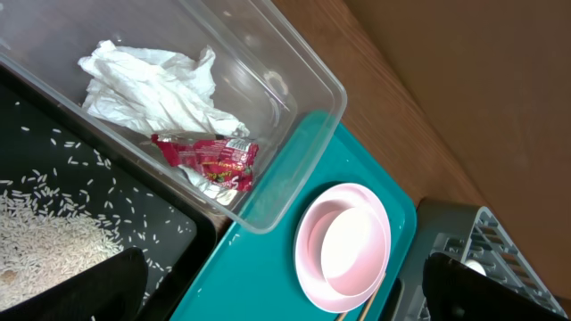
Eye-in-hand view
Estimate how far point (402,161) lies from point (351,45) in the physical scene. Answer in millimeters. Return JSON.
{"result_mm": 227}
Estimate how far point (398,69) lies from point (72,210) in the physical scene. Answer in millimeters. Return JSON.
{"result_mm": 523}
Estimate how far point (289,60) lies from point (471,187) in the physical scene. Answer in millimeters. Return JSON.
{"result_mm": 561}
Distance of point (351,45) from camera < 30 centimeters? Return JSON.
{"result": false}
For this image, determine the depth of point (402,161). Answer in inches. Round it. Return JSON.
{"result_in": 21}
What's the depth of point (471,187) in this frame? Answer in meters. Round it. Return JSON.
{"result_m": 0.66}
